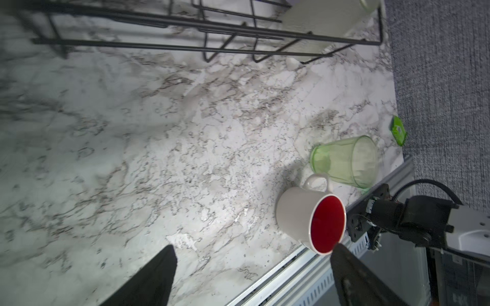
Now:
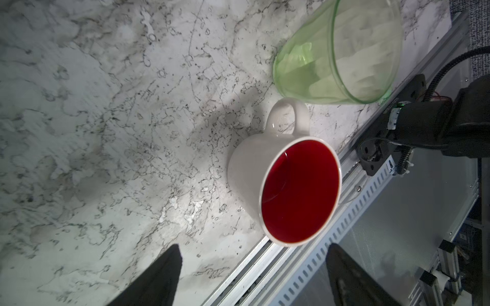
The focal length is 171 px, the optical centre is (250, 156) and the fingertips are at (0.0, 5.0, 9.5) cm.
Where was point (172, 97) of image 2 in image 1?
[264, 153]
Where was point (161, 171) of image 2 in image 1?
[246, 190]
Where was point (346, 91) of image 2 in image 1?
[353, 178]
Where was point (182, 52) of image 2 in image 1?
[275, 134]
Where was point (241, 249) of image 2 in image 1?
[267, 263]
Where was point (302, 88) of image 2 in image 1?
[328, 170]
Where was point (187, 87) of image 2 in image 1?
[272, 151]
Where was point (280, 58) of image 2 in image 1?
[316, 152]
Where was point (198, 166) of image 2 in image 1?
[263, 194]
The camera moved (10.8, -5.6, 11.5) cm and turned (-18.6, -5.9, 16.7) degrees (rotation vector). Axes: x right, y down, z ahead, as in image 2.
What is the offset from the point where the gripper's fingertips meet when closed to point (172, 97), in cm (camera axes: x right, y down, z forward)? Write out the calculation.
Same point in image 1: (264, 153)
Lens distortion: small
Without the rotation = (264, 153) rotated by (18.6, 5.9, -16.7) degrees = (273, 88)
Parallax in x = 273 - 172 = 101 px
Pixels from centre = 273 - 250 = 23 px
Depth = (focal length * move right - pixels from centre * move ahead) / parallax = (171 * 10.8 - 23 * 11.5) / 101 = (1846.8 - 264.5) / 101 = 1582.3 / 101 = 15.7 cm
Right of the camera ~ -7.1 cm
Down from the camera ~ -5.0 cm
Offset = (right, down, depth) - fingertips = (-7.1, -5.0, 15.7) - (0.0, 5.0, 9.5) = (-7.1, -10.0, 6.2) cm
Would closing now pinch that exact spot? no
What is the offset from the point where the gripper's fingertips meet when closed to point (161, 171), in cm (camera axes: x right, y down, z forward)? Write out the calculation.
Same point in image 1: (246, 190)
Lens distortion: small
Without the rotation = (246, 190) rotated by (18.6, 5.9, -16.7) degrees = (265, 132)
Parallax in x = 265 - 161 = 104 px
Pixels from centre = 265 - 250 = 15 px
Depth = (focal length * move right - pixels from centre * move ahead) / parallax = (171 * 10.8 - 15 * 11.5) / 104 = (1846.8 - 172.5) / 104 = 1674.3 / 104 = 16.1 cm
Right of the camera = (x - centre x) * depth / focal length = (161 - 250) * 16.1 / 171 = -8.4 cm
Down from the camera = (y - centre y) * depth / focal length = (171 - 156) * 16.1 / 171 = 1.4 cm
Offset = (right, down, depth) - fingertips = (-8.4, 1.4, 16.1) - (0.0, 5.0, 9.5) = (-8.4, -3.6, 6.6) cm
Would closing now pinch that exact spot? no
